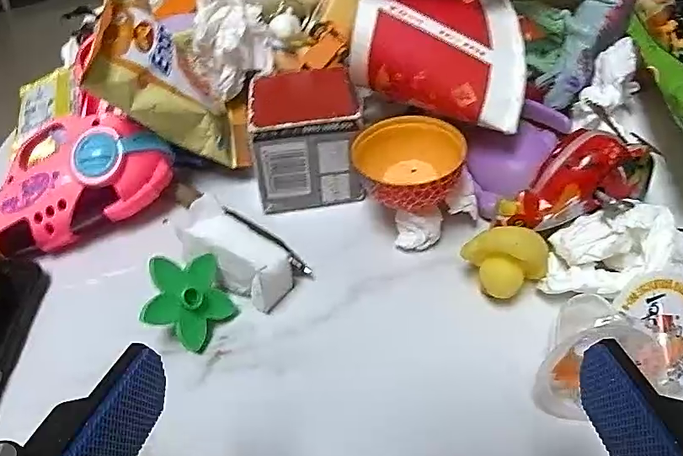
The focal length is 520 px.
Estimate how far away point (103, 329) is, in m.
0.201
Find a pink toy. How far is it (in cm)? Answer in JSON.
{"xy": [77, 183], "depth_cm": 22.2}
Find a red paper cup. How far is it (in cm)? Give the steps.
Pixel: (440, 55)
Edge pixels: (350, 33), (525, 68)
Apparent size = √((525 - 350)² + (68 - 33)²) = 178 px
True size ≈ 8.3 cm
Distance = focal length · true size / apparent size = 520 · 8.3 / 178 = 24.2 cm
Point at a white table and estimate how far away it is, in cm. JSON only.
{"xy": [371, 418], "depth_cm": 17.5}
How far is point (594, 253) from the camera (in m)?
0.197
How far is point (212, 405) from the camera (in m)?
0.178
